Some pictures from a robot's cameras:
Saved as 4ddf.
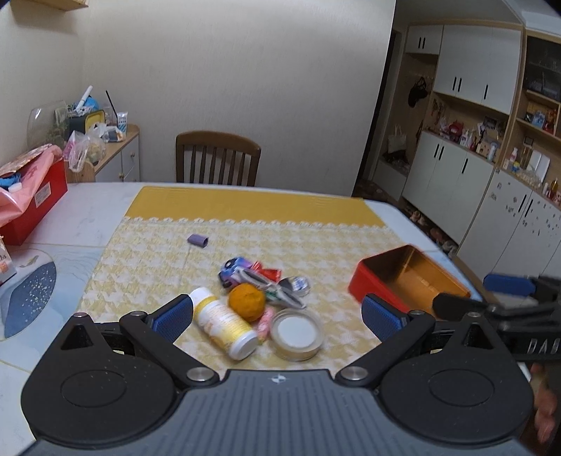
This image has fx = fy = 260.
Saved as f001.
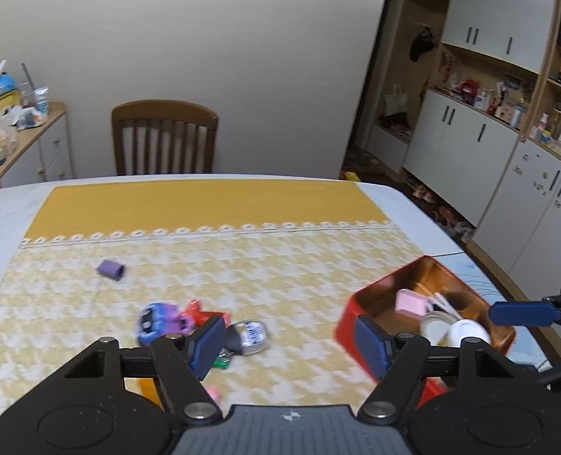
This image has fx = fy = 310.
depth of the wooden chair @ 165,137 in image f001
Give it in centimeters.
approx. 112.5 centimetres
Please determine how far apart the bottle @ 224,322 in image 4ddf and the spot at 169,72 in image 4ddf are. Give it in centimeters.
approx. 122.8 centimetres
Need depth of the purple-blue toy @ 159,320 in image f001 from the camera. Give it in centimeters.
approx. 26.7 centimetres
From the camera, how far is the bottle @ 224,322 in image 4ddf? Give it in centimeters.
approx. 30.4 centimetres
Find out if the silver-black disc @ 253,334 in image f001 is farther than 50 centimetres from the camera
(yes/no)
no
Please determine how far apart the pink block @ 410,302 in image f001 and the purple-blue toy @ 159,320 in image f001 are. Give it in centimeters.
approx. 32.3 centimetres
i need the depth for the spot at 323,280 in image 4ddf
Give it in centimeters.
approx. 47.0 centimetres
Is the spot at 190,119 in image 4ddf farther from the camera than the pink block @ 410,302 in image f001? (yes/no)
yes
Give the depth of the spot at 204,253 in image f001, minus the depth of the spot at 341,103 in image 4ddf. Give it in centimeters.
-87.3 centimetres
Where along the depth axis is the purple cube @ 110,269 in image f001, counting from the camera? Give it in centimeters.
approx. 34.8 centimetres
